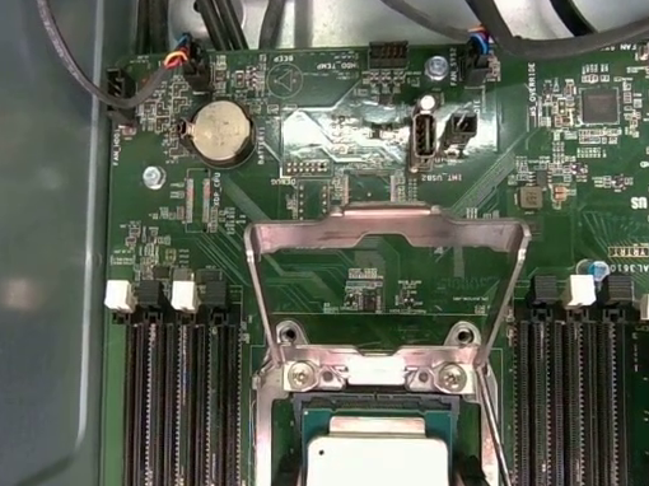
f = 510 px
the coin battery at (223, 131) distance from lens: 16.6 cm
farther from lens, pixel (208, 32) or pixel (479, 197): Pixel (208, 32)
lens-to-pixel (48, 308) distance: 14.1 cm
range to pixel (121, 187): 17.2 cm
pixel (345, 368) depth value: 15.3 cm
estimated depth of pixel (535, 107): 16.6 cm
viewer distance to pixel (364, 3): 18.9 cm
